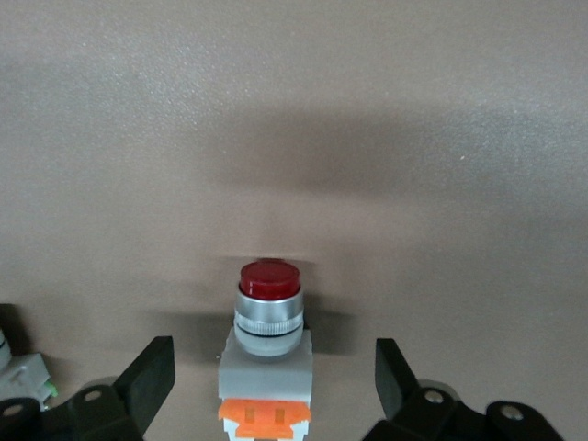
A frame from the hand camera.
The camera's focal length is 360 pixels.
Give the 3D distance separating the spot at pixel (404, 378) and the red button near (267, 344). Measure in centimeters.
~5.1 centimeters
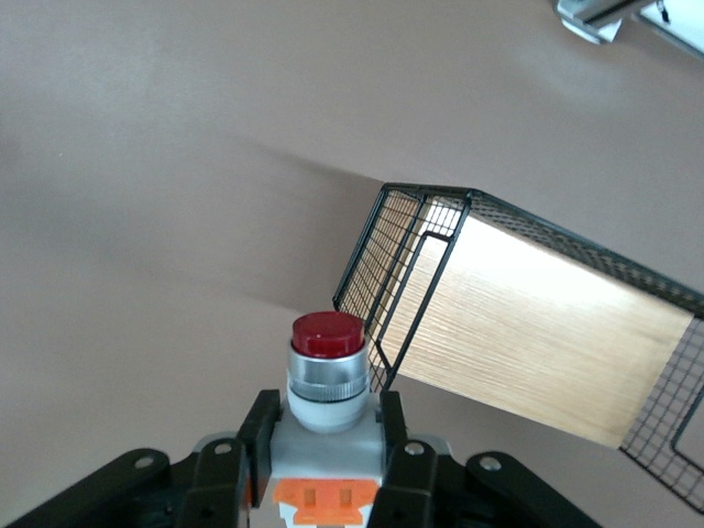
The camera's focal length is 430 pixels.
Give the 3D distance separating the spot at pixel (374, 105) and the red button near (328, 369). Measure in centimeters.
~41.0 centimeters
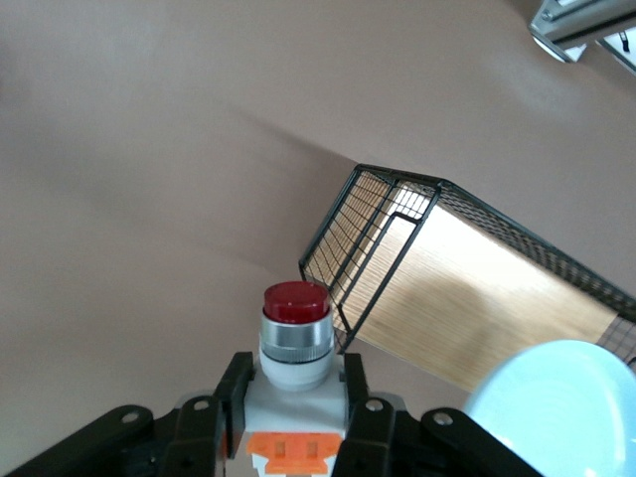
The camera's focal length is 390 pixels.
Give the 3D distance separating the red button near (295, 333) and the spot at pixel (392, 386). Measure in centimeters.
~50.1 centimeters
